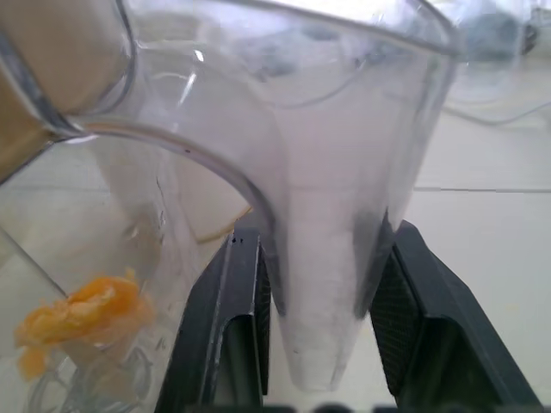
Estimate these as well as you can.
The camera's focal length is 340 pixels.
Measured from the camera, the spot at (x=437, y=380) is 0.062m away.
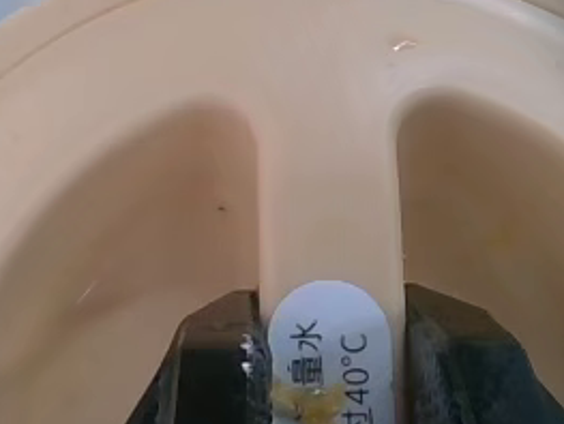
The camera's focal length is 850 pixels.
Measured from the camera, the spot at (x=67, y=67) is 0.115m away.
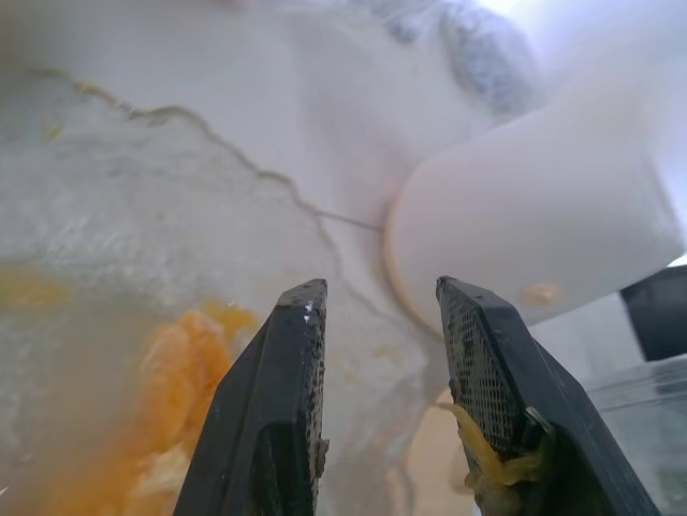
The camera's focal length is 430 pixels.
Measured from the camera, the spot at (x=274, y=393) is 0.062m away.
